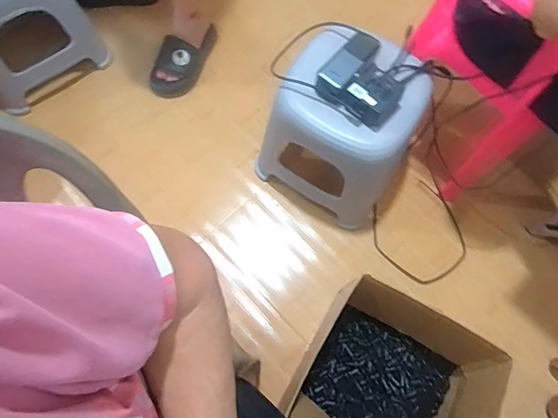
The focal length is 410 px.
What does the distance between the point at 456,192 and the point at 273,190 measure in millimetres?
452

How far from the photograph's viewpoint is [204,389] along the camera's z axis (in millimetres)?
350

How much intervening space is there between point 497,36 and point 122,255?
769mm

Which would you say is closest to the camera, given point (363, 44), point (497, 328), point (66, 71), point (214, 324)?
point (214, 324)

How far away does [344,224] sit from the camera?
981 millimetres

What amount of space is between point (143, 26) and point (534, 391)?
1335mm

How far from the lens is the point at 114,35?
1173mm

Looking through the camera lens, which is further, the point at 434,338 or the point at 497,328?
the point at 497,328

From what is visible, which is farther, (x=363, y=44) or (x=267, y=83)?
(x=267, y=83)

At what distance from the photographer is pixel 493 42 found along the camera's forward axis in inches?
29.41

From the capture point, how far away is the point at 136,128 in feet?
3.577

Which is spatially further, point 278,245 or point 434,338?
point 278,245

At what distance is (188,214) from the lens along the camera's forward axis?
100.2 centimetres

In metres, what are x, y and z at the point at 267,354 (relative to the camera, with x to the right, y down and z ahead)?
(-0.027, 0.324, 0.905)

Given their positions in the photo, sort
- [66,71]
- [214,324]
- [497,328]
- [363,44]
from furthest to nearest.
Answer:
[66,71], [497,328], [363,44], [214,324]

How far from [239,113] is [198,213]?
0.306 metres

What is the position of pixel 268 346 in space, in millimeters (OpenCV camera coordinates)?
(-24, 306, 905)

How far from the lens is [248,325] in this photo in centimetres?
90.8

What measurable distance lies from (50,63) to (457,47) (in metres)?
0.952

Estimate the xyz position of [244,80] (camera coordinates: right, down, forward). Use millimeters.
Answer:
(-97, -361, 1138)

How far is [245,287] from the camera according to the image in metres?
0.996

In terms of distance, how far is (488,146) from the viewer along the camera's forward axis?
81.9cm

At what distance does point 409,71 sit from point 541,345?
66.8cm
